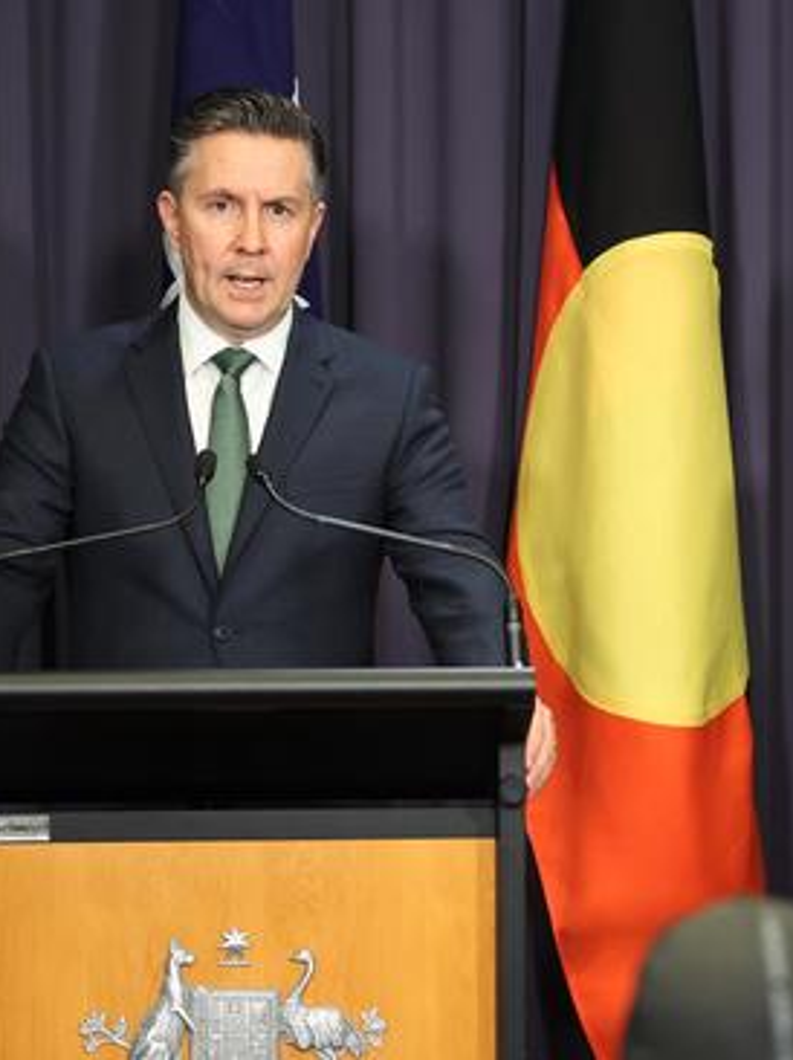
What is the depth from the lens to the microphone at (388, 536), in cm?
678.5
